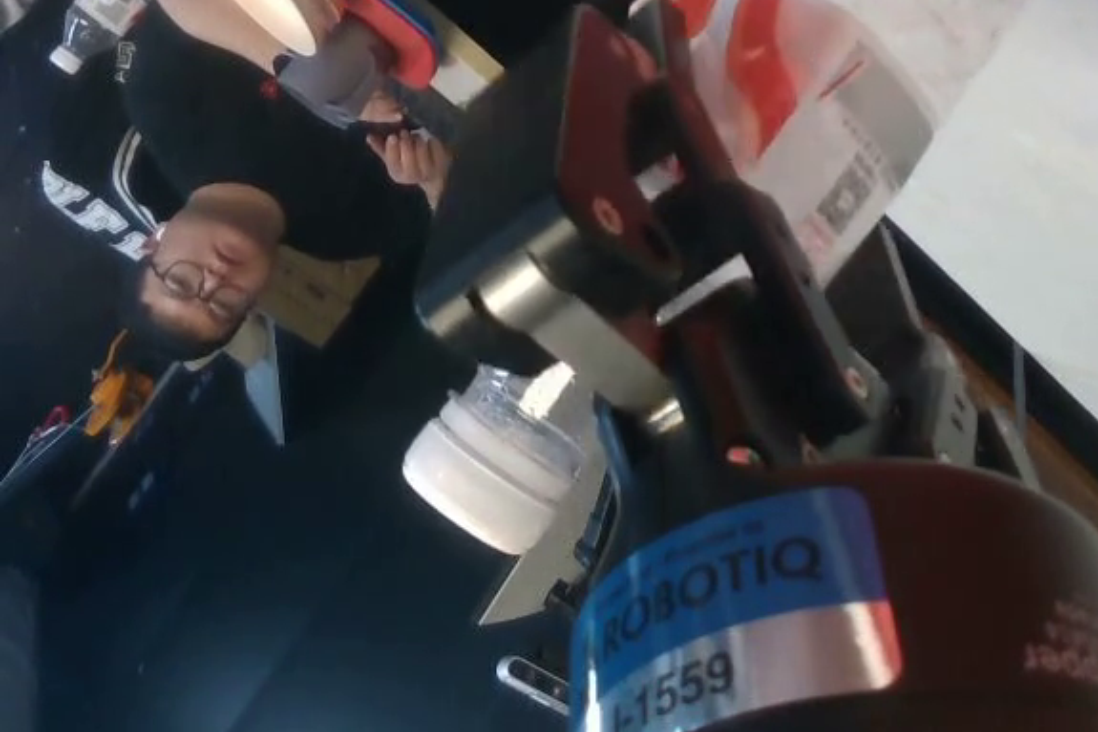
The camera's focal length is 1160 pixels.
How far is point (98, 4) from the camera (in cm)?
135.6
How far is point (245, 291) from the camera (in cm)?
180.8
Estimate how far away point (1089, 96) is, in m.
0.41
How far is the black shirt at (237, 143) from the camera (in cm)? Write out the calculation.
Physical size ≈ 51.0 cm
Endpoints: (121, 67), (397, 249)
Size in the image = √((397 − 121)² + (249 − 67)²) = 331 px
Depth = focal length × physical size ÷ size in the image = 1160 × 51.0 ÷ 331 = 178.7 cm
